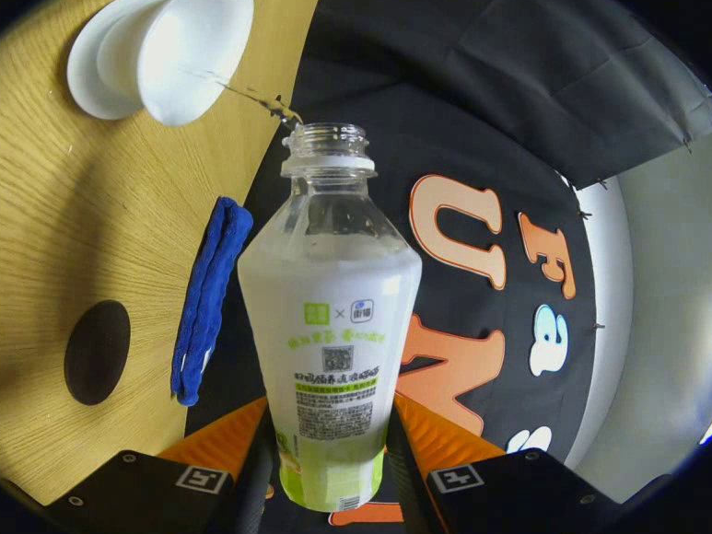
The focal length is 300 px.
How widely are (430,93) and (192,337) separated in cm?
95.2

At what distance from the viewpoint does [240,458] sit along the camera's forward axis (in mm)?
73

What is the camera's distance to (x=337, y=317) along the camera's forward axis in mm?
76

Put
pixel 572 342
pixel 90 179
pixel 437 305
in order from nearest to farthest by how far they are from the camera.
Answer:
pixel 90 179 < pixel 437 305 < pixel 572 342

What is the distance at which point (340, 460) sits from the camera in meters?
0.096

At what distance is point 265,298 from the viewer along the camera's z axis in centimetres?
7.8

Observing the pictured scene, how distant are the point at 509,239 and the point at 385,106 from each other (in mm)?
552

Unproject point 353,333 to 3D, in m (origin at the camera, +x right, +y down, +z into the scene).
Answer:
(-0.001, 0.021, 0.079)

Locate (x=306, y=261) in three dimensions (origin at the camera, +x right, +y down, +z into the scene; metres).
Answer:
(-0.013, -0.001, 0.074)

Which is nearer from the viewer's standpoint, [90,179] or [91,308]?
[90,179]

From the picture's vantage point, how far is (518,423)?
63.1cm

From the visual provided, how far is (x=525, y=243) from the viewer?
0.799 m

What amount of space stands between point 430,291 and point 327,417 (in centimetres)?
56.6

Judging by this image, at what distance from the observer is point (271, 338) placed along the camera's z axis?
0.271ft

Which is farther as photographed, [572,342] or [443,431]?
[572,342]

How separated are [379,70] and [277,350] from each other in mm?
900

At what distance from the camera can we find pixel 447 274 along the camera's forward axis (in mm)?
652

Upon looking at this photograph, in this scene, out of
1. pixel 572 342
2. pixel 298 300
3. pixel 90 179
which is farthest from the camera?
pixel 572 342

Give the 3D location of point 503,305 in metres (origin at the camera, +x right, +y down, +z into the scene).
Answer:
(0.382, 0.110, 0.692)

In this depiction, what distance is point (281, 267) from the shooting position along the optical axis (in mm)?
74

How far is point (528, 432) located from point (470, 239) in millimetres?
680

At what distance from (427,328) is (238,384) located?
0.407 m

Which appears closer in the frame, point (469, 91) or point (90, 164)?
point (90, 164)
